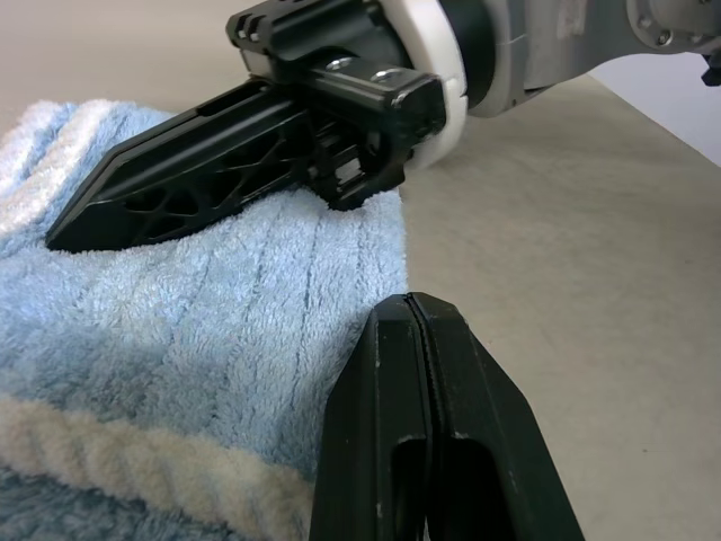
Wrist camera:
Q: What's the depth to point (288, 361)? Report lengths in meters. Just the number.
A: 0.086
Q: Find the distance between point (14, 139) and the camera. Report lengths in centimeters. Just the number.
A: 12.8
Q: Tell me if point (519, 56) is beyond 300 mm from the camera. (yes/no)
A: No.
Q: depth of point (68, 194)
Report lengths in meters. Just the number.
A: 0.116
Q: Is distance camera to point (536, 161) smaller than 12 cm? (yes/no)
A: No.
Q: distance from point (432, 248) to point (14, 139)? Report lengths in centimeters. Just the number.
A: 12.8
